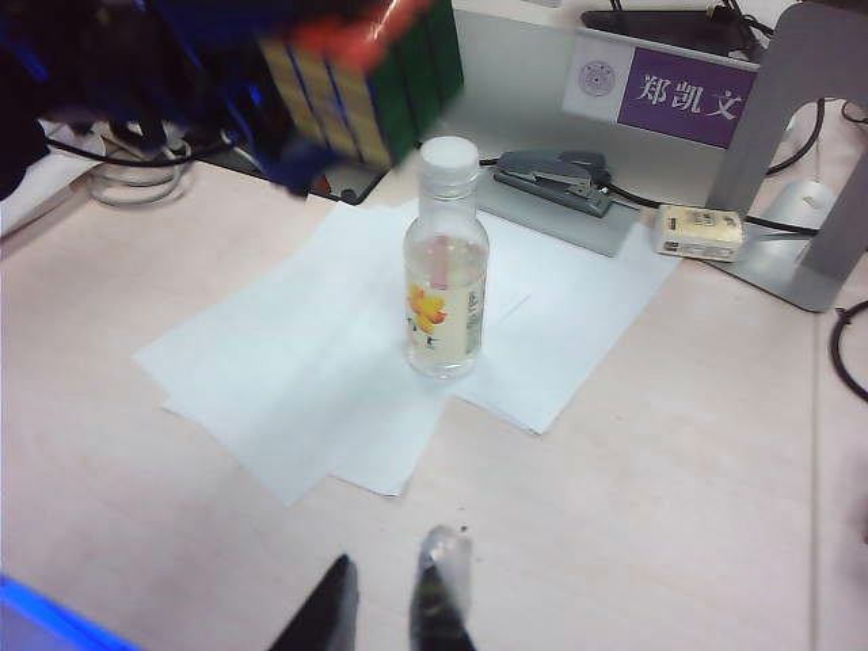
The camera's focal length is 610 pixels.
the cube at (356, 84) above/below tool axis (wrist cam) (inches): up by 1.4
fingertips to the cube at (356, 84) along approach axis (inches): 7.2
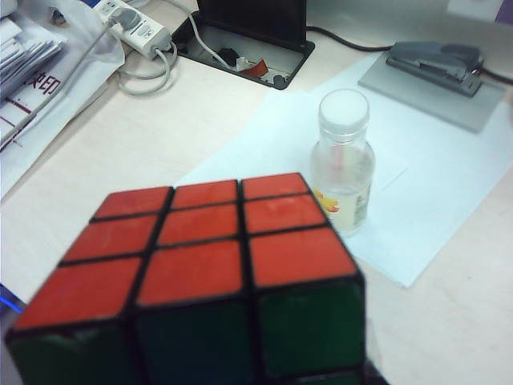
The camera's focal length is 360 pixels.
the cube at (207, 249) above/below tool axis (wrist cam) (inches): up by 1.2
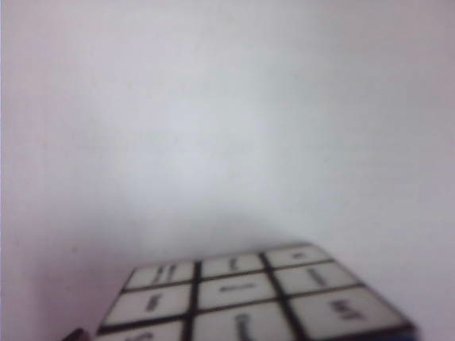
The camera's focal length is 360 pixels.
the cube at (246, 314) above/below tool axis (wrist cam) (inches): up by 1.0
